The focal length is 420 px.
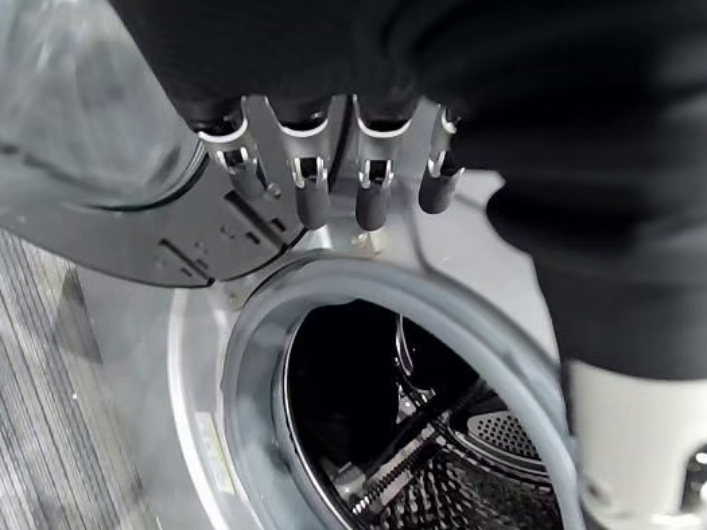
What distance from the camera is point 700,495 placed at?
0.252 ft

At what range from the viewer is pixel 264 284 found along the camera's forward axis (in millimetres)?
333

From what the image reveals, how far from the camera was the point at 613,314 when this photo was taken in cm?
6.8

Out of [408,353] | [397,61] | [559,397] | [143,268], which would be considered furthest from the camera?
[408,353]

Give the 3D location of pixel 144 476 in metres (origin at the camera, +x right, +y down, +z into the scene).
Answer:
(-0.271, 0.275, 0.519)

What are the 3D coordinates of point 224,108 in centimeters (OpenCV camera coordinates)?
(-2.8, -3.4, 9.5)

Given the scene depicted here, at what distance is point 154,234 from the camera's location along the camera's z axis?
288 millimetres

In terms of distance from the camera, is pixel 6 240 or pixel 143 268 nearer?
pixel 143 268

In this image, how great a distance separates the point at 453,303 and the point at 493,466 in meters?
0.516

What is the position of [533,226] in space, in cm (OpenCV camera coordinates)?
(2.9, -0.6, 7.0)

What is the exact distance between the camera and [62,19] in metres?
0.207

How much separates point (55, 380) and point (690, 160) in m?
0.642

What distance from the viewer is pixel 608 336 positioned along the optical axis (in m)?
0.071

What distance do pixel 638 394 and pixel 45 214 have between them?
373 millimetres

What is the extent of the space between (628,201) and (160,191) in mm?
252

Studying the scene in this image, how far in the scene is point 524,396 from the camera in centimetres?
23.1

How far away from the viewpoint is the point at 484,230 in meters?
0.230

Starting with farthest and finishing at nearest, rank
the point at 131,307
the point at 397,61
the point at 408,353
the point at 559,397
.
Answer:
the point at 408,353, the point at 131,307, the point at 559,397, the point at 397,61

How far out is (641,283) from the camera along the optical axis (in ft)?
0.207

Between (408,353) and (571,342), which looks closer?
(571,342)

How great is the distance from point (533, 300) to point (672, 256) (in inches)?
6.64

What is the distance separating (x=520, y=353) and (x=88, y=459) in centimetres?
56.0
